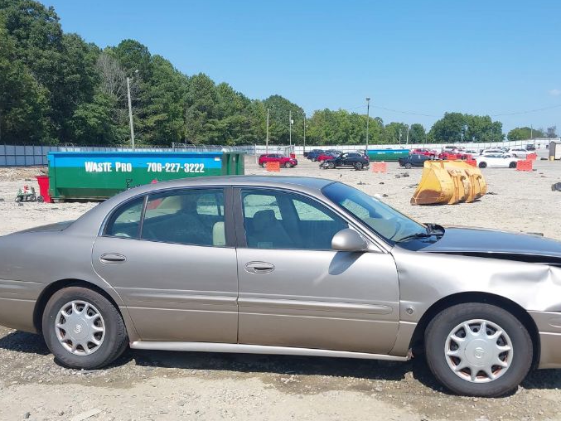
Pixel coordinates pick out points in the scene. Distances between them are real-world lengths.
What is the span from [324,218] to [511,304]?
4.98 ft

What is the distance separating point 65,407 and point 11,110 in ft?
169

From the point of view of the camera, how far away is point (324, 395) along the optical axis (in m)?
3.84

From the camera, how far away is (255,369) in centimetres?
437

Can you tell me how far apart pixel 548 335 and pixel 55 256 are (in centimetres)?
388

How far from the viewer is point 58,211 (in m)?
15.7

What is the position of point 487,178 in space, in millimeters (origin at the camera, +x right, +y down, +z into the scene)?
(12229, -1880, 29746)

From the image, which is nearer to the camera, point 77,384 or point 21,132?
point 77,384

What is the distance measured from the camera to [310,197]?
13.8 feet

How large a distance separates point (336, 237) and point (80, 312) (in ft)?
7.42

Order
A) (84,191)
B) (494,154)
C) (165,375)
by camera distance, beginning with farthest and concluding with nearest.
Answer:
(494,154) → (84,191) → (165,375)

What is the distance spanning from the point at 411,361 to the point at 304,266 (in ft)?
4.52

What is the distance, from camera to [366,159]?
46078 mm

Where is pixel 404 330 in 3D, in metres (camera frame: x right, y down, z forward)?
(0.91, 0.88, 3.73)

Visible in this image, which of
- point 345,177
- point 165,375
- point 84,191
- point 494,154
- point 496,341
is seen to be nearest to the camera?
point 496,341

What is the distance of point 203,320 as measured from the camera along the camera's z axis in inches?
163

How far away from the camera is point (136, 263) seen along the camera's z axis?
4.24 metres

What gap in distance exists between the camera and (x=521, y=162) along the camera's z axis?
39.9m

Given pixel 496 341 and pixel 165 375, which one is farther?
pixel 165 375

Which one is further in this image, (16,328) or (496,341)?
(16,328)

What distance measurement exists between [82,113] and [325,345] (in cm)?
6189

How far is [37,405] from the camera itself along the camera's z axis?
12.7 ft

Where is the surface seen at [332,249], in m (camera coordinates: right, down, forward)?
(0.40, 0.29, 3.90)
